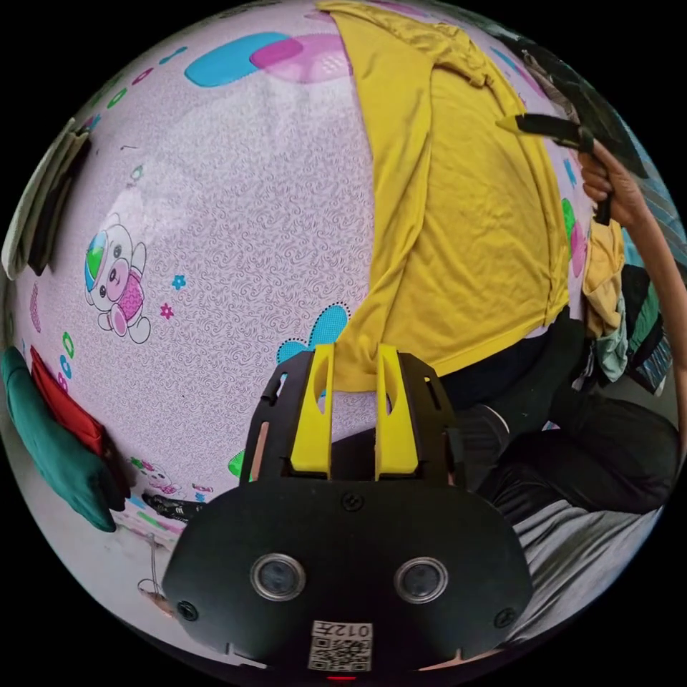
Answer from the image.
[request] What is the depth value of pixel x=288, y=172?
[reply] 14.0 centimetres, roughly.
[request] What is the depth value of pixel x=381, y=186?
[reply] 15.6 centimetres, roughly.
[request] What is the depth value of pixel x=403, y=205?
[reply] 17.2 centimetres, roughly.
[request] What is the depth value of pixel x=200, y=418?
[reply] 22.2 centimetres, roughly.
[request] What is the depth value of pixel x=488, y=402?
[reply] 27.4 centimetres, roughly.
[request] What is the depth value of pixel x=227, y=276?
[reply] 16.7 centimetres, roughly.
